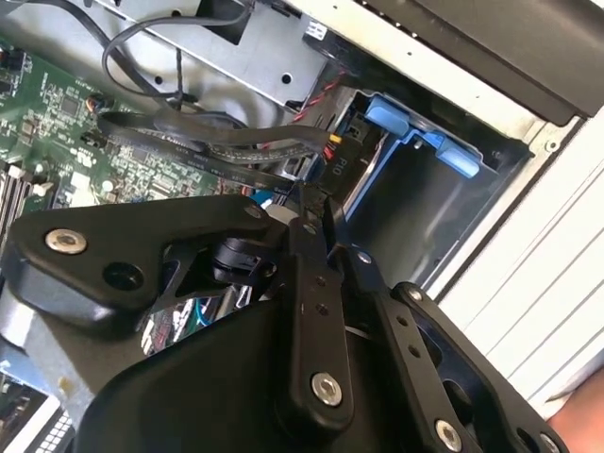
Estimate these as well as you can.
Operator: Looking at this photo, is the spot at pixel (253, 30) farther from the camera than the spot at pixel (589, 299)? Yes or no?
Robot: No.
Operator: The spot at pixel (315, 169) vs the spot at pixel (154, 333), which is nearer the lens?
Robot: The spot at pixel (315, 169).
Operator: What's the depth of the spot at pixel (63, 339) in this frame?
Robot: Around 2.5 inches.
Operator: How far away does the spot at pixel (83, 44) sit from the point where this was shot?
Robot: Around 10.6 inches.
Operator: what is distance of the spot at pixel (92, 95) to the camera
Robot: Around 10.5 inches.
Operator: If you measured straight from the spot at pixel (315, 169) to the spot at pixel (92, 95) with a ruler, what would you get?
Robot: Around 8.0 inches.
Operator: Measure the straight-line distance from the spot at pixel (253, 30) to the spot at pixel (589, 299).
Robot: Around 15.0 inches.
